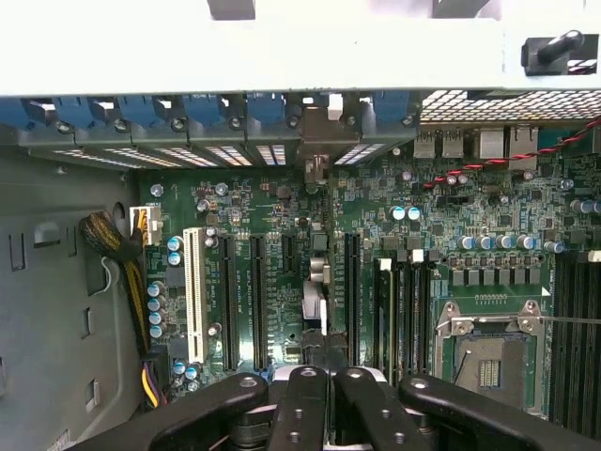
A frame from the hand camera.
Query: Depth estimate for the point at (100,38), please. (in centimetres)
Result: Around 8.7 cm.
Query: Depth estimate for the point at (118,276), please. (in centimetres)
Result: Around 20.2 cm.
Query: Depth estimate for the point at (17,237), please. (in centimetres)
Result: Around 14.0 cm.
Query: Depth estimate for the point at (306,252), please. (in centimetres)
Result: Around 24.3 cm.
